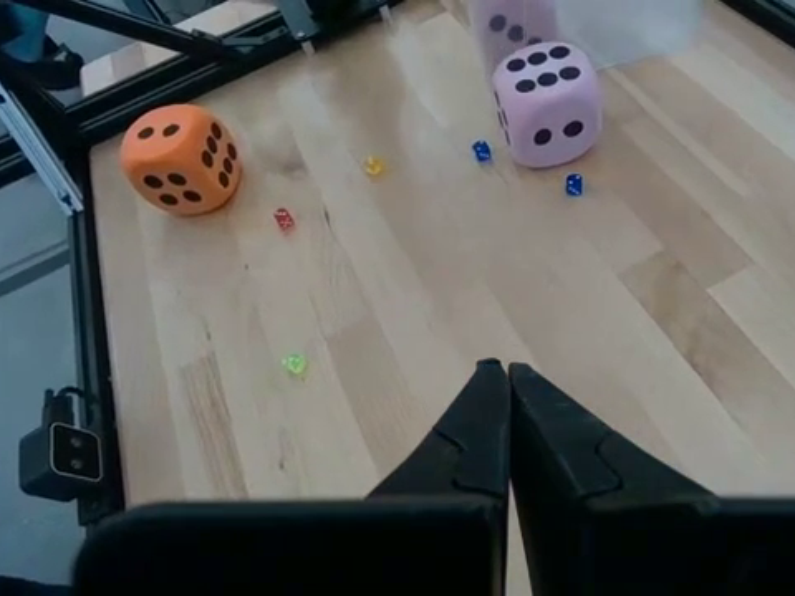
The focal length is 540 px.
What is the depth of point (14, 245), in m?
1.81
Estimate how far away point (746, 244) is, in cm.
42.3
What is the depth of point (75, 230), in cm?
57.5
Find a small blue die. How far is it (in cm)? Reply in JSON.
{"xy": [573, 181], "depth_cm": 47.3}
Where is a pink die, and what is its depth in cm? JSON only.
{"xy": [545, 80], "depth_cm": 44.5}
